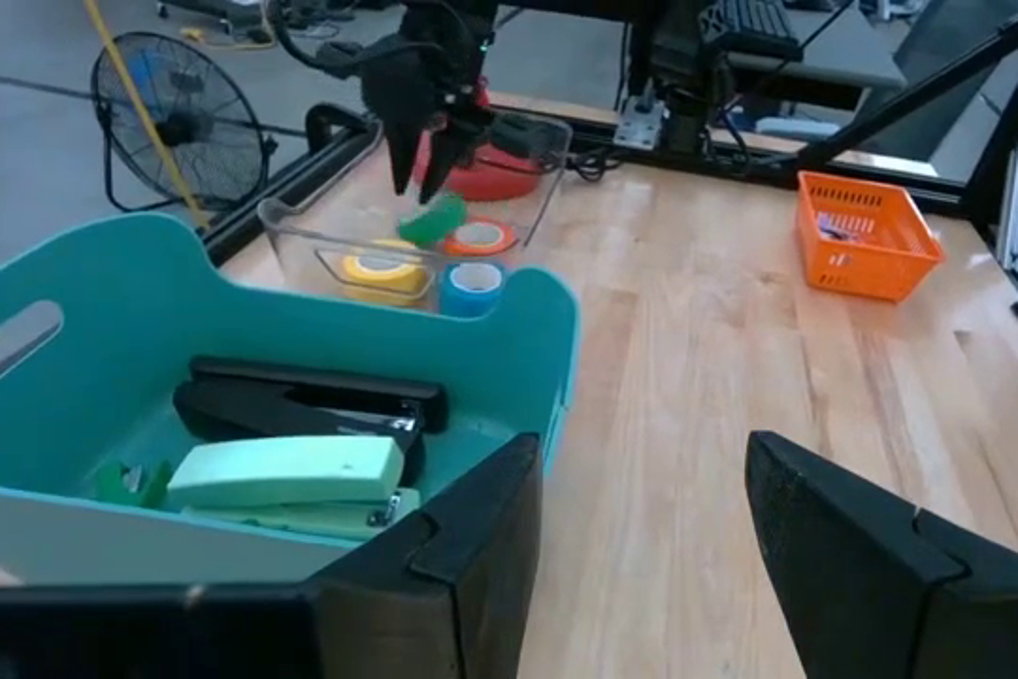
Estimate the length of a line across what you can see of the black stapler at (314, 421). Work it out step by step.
Actual span ≈ 14.4 cm
Opposite edges: (174, 403), (421, 435)
Apparent span = √((421 - 174)² + (435 - 403)²) = 249 px
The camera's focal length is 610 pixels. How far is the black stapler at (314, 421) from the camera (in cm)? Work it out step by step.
Depth = focal length · actual span / apparent span = 610 · 14.4 / 249 = 35.3 cm
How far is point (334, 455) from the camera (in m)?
0.300
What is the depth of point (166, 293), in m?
0.351
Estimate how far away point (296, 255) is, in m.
0.387
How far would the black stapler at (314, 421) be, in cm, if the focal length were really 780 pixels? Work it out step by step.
Depth = focal length · actual span / apparent span = 780 · 14.4 / 249 = 45.1 cm
